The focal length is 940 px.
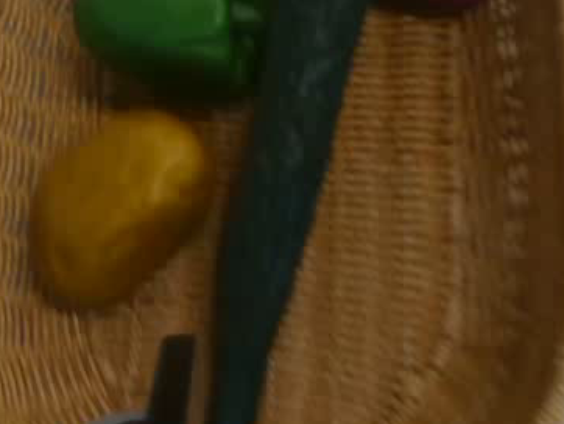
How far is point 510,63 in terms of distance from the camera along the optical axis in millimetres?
401

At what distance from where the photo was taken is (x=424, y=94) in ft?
1.384

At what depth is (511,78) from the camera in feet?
1.315

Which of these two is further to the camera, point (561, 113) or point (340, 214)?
point (340, 214)

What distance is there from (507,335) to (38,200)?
20.1 cm

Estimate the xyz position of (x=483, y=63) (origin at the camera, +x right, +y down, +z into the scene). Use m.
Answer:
(0.087, -0.065, 0.415)

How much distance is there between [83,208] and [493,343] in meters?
0.174

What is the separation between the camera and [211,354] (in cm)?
39.5

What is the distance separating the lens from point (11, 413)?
39.0 centimetres

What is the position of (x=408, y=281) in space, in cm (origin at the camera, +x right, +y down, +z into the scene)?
(5.3, 2.9, 40.1)

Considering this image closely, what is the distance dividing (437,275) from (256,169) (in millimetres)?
93

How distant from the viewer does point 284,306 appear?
382mm

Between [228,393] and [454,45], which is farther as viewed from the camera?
[454,45]

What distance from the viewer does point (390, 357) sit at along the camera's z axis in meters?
0.395

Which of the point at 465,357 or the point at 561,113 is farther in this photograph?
the point at 465,357

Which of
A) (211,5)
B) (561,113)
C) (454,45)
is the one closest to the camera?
(561,113)

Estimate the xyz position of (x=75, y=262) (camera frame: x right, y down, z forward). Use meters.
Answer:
(-0.085, 0.021, 0.387)

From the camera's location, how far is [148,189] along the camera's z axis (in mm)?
381

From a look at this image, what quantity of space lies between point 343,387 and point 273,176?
9.7 cm

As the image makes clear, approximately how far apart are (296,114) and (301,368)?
11.2cm

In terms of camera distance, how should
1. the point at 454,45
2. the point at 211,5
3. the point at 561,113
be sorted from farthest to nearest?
the point at 454,45 → the point at 211,5 → the point at 561,113

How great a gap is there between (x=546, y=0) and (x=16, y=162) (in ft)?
0.771

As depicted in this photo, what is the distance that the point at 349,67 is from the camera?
1.221 ft
